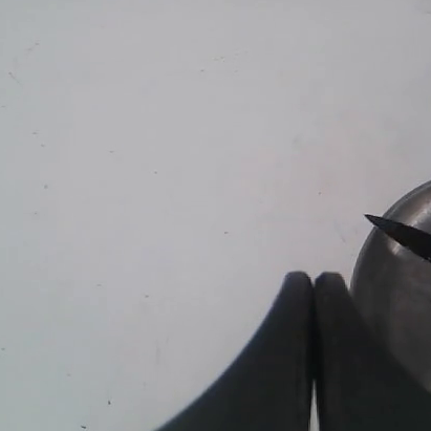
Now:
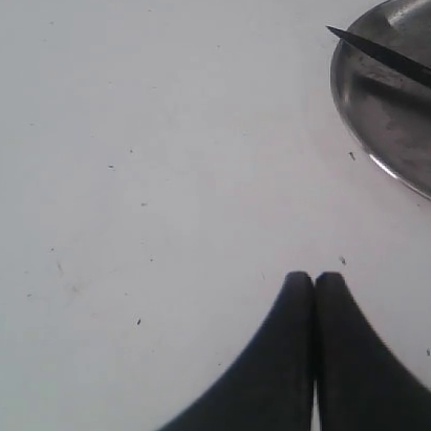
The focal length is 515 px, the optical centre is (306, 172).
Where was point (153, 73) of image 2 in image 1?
[157, 280]
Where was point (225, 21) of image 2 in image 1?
[243, 197]
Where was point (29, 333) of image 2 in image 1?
out of view
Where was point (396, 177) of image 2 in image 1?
out of view
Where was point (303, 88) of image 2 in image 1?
hidden
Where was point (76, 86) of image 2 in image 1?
[70, 297]
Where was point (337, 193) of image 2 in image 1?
out of view
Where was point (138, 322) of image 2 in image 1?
out of view
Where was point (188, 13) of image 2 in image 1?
[203, 182]
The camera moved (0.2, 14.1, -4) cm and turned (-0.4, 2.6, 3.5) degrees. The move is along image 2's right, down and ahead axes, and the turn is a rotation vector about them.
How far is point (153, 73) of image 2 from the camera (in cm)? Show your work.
In image 1: (157, 280)
Lens distortion: small
Corrected for the turn = (157, 280) rotated by (0.4, -2.6, -3.5) degrees = (138, 287)
Parallax in y = 287 - 73 = 214 px
Pixels from centre = 287 - 172 = 115 px
Depth = (focal length · move down - pixels from centre · move ahead) / parallax = (515 · 14.1 - 115 · (-4)) / 214 = (7261.5 - (-460)) / 214 = 7721.5 / 214 = 36.1 cm
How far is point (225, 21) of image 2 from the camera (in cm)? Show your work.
In image 1: (243, 197)
Lens distortion: small
Corrected for the turn = (243, 197) rotated by (0.4, -2.6, -3.5) degrees = (221, 198)
Parallax in y = 198 - 21 = 177 px
Pixels from centre = 198 - 172 = 26 px
Depth = (focal length · move down - pixels from centre · move ahead) / parallax = (515 · 14.1 - 26 · (-4)) / 177 = (7261.5 - (-104)) / 177 = 7365.5 / 177 = 41.6 cm
